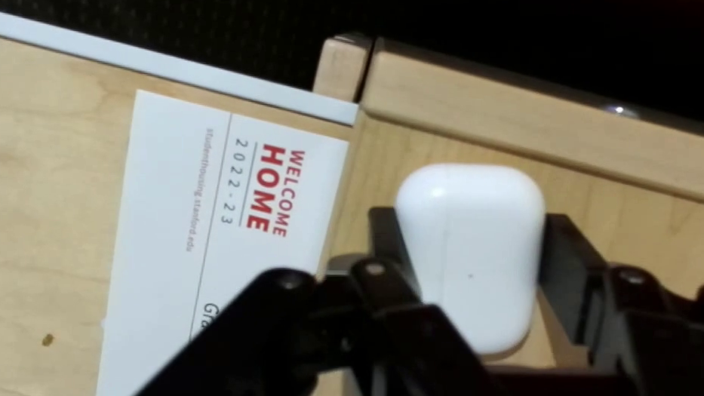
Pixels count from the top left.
> Which of the two, point column 533, row 108 or the printed card @ column 170, row 209, is further from the camera?
The printed card @ column 170, row 209.
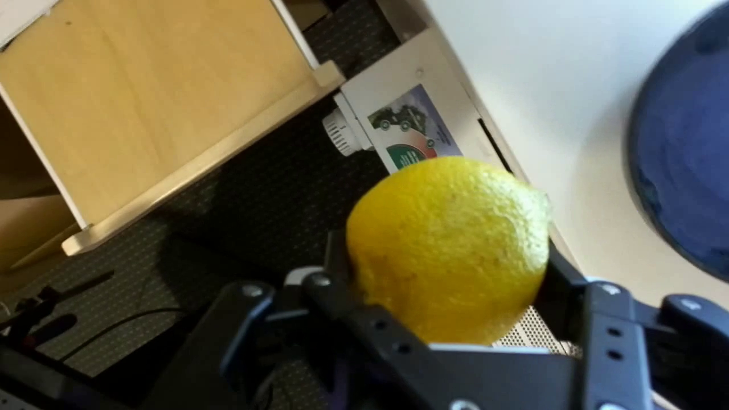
> Which of the two, the oval yellow lemon @ column 446, row 250 or point column 472, row 38, is further from the camera?
Point column 472, row 38.
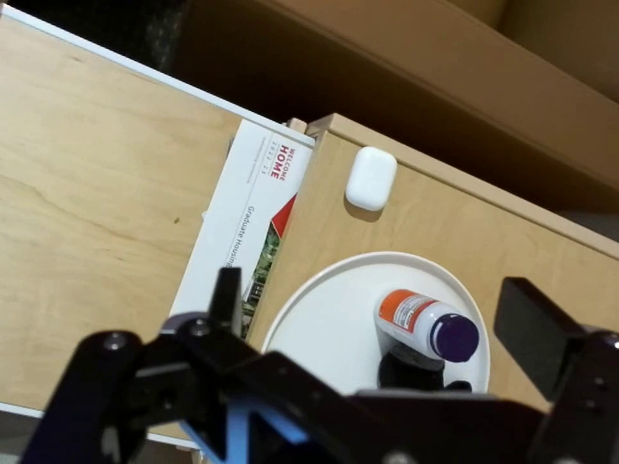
> Which of the two, point column 245, row 362 or the sock @ column 407, row 374, is further from the camera?
The sock @ column 407, row 374.
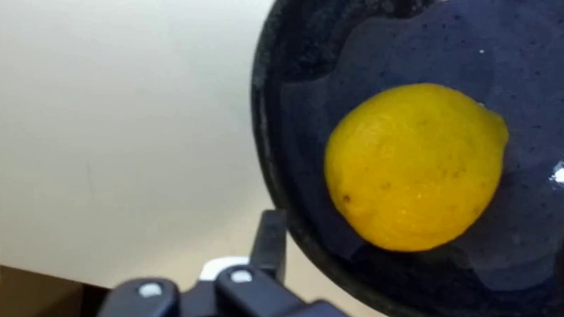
> Which of the two, the lemon @ column 417, row 167 or point column 233, row 136, is further from the camera?
Point column 233, row 136.
